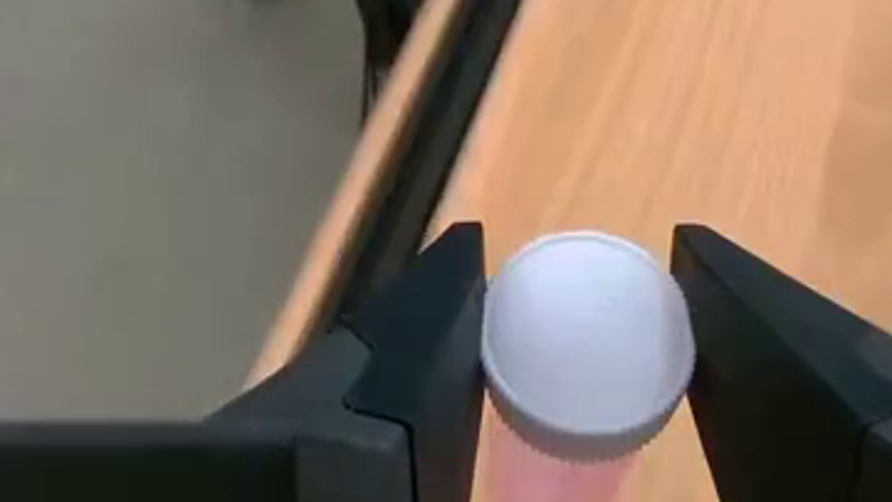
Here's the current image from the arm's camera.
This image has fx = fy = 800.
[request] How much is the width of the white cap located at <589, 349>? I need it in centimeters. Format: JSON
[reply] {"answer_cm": 2.3}
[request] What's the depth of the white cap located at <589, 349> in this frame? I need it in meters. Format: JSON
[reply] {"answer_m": 0.084}
